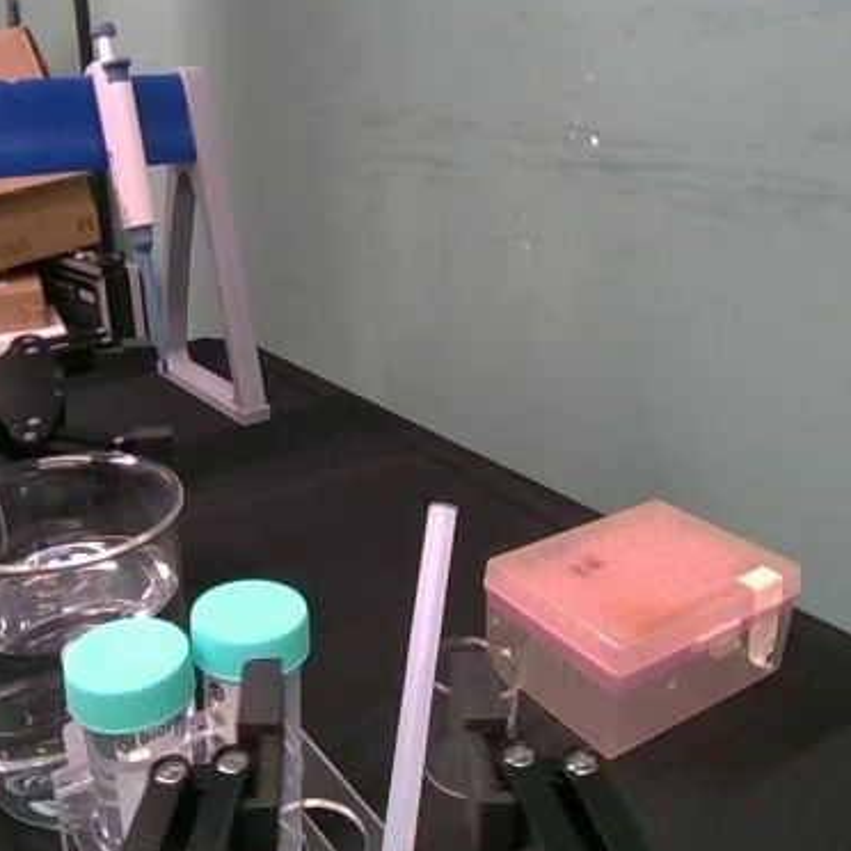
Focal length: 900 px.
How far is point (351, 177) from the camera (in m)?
1.194
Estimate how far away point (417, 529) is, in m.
0.554
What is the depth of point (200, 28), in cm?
145.9
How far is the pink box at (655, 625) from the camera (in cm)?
39.3
